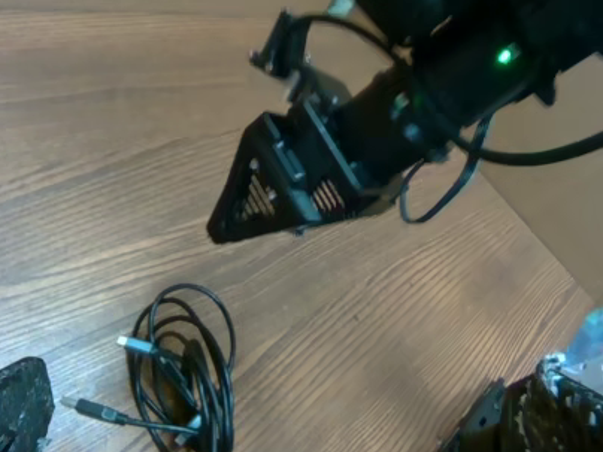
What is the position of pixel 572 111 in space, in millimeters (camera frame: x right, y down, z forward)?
(484, -206, 866)

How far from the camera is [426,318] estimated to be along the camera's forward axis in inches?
26.46

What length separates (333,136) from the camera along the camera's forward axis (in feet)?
0.915

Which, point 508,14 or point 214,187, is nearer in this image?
point 508,14

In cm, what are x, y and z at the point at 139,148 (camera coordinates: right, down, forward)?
(-19.9, -9.6, 59.1)

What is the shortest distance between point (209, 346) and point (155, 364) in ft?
0.169

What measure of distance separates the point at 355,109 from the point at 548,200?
2.599 ft

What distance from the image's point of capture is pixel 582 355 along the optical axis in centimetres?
94.7

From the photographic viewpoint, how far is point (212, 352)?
18.00 inches

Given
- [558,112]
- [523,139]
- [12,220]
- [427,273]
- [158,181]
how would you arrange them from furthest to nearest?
[523,139], [558,112], [427,273], [158,181], [12,220]

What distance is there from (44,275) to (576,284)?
917mm

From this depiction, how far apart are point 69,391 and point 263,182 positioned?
0.876 ft

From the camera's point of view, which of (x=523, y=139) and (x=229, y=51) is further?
(x=523, y=139)

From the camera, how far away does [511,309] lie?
78.2 centimetres

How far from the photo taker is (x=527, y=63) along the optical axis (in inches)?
9.62

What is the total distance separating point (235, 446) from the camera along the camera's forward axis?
44.5 centimetres

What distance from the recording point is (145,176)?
0.572m

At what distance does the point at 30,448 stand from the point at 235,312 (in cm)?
44.3

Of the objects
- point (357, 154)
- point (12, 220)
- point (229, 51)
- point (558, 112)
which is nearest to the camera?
point (357, 154)

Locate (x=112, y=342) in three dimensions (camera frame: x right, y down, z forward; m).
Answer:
(-0.174, 0.107, 0.445)

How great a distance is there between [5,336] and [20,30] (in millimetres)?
413

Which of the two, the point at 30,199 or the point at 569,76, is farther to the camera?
the point at 569,76

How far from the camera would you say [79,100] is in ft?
1.928
